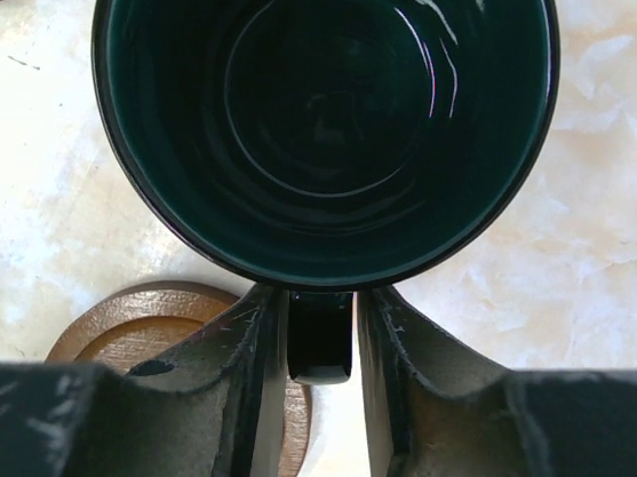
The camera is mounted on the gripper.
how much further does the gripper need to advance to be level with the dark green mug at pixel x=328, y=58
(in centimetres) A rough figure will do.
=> 5 cm
